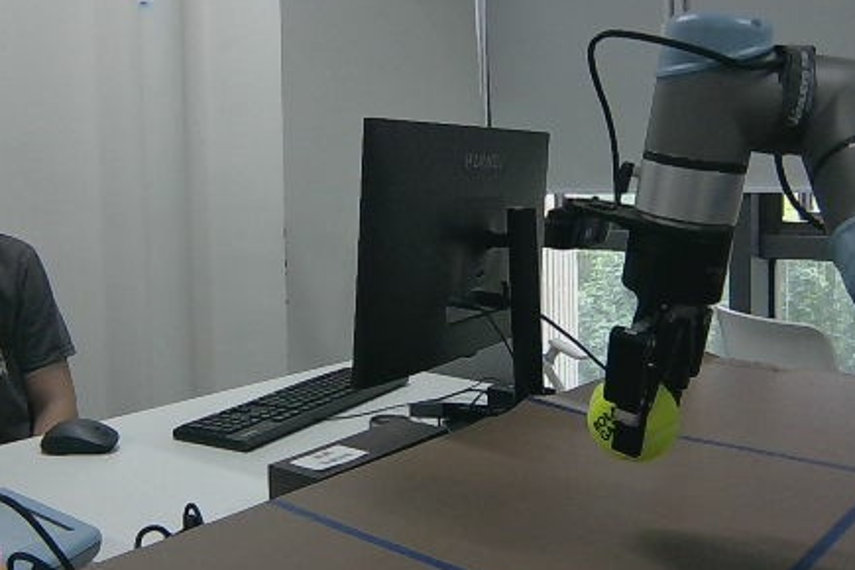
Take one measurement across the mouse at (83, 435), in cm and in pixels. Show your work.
True size ≈ 10.0 cm
Edges: (41, 437), (116, 434)
Size in the image = √((116 − 41)² + (437 − 434)²) = 75 px
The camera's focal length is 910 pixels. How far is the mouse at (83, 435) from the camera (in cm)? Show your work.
Depth = focal length × true size / size in the image = 910 × 10.0 / 75 = 121.3 cm
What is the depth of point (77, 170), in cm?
263.5
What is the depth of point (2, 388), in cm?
152.8
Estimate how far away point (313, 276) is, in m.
2.51
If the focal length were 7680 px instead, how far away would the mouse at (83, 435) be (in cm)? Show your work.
Depth = focal length × true size / size in the image = 7680 × 10.0 / 75 = 1024.0 cm
